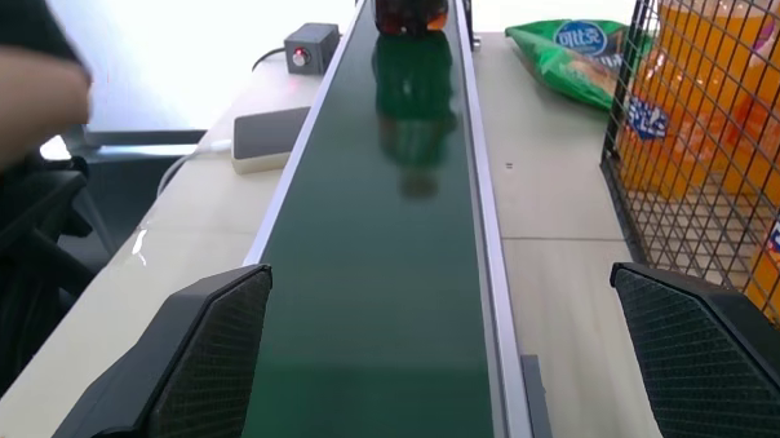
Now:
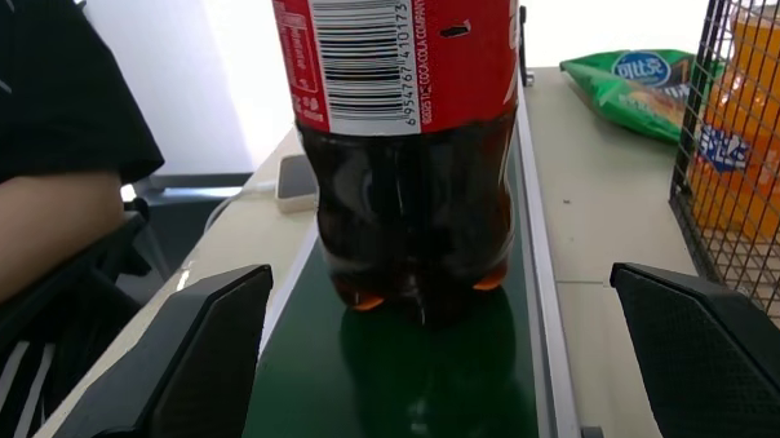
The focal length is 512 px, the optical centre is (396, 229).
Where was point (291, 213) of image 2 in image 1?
[250, 174]
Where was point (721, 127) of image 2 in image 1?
[646, 99]
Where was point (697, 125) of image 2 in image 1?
[626, 97]
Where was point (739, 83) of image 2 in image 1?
[662, 60]
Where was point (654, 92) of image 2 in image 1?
[591, 61]
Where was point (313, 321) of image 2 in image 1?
[288, 274]
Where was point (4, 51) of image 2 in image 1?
out of view
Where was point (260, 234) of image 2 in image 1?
[217, 194]
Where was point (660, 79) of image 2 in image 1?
[597, 48]
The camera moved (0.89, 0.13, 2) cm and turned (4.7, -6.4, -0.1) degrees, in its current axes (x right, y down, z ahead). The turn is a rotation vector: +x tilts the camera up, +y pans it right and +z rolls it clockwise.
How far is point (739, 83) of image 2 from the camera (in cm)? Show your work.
Same point in image 1: (662, 60)
Lens distortion: small
With the camera's turn undone = (662, 60) rotated by (-4.7, 6.4, 0.1) degrees = (732, 96)
Shift in y = 96 − 83 = 13 px
Pixels from centre = 96 − 229 = -133 px
Depth = (focal length × move down − pixels from centre × move ahead) ÷ shift = (512 × 0.13 − (-133) × 2) ÷ 13 = (66.56 − (-266)) ÷ 13 = 332.56 ÷ 13 = 25.6 cm
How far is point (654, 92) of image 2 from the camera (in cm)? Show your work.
Same point in image 1: (591, 61)
Lens distortion: small
With the camera's turn undone = (591, 61) rotated by (-4.7, 6.4, 0.1) degrees = (654, 100)
Shift in y = 100 − 92 = 8 px, too small to triangulate
Estimated depth ≈ 41.4 cm
